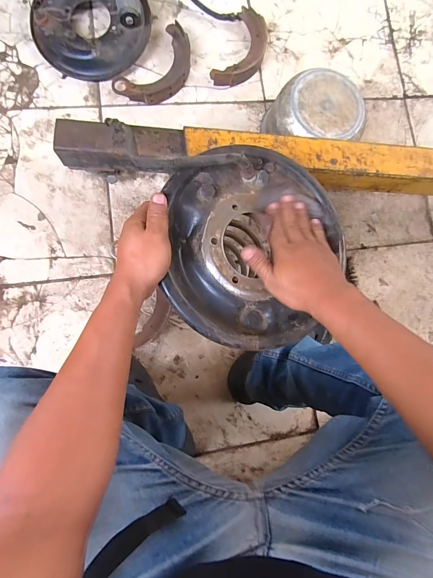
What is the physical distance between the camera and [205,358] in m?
0.695

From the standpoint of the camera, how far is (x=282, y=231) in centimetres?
40.8

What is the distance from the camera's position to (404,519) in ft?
1.028

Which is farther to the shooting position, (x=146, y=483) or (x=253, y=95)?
(x=253, y=95)

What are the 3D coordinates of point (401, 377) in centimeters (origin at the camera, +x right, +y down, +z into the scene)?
(16.7, 7.9, 28.1)

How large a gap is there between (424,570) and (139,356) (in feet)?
1.744

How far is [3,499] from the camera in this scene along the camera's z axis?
8.83 inches

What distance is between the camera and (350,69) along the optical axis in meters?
0.815

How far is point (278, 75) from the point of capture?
79.0 cm

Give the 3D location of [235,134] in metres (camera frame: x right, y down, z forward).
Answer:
(0.036, -0.290, 0.582)

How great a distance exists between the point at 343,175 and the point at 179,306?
0.452m

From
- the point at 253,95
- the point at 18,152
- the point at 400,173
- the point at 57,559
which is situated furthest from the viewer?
the point at 253,95

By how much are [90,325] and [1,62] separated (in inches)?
30.17

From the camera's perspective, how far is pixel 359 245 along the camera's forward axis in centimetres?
76.9

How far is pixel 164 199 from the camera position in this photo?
0.371m

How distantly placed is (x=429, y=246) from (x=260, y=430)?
62.7 centimetres

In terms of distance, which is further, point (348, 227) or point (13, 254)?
point (348, 227)

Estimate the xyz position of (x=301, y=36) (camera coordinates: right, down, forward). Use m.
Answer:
(0.223, -0.656, 0.804)

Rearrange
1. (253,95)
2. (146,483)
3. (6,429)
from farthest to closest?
(253,95), (146,483), (6,429)

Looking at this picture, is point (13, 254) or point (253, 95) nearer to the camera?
point (13, 254)

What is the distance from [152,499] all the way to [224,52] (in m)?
0.932

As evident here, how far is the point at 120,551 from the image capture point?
0.284m

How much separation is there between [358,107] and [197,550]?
813 mm
